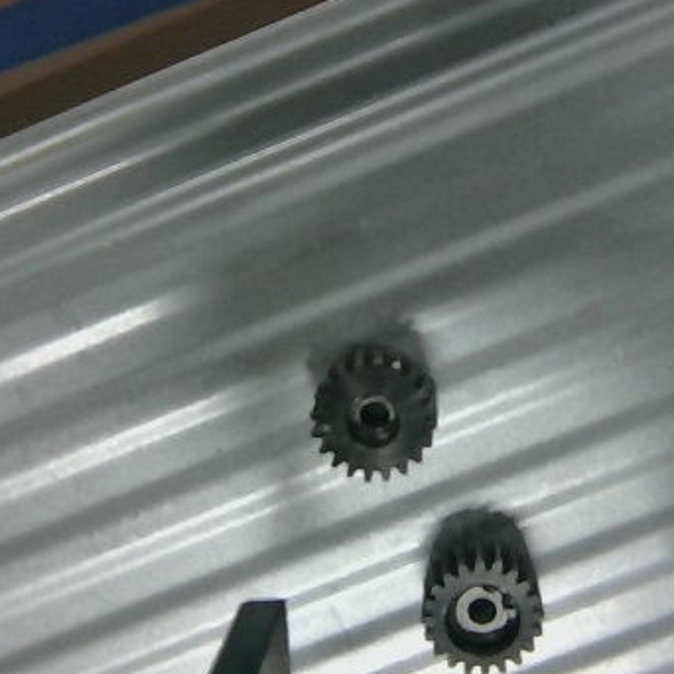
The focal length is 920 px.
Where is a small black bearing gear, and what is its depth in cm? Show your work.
Pixel: (377, 397)
Edges: (321, 382), (428, 446)
Size in pixels = sqrt((428 - 321)^2 + (446 - 382)^2) = 125 px
Physical size: about 2.1 cm
Distance from the camera = focal length * physical size / size in pixels = 920 * 2.1 / 125 = 15.5 cm
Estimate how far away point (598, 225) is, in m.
0.160
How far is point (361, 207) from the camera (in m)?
0.159
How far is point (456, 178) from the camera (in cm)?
15.8
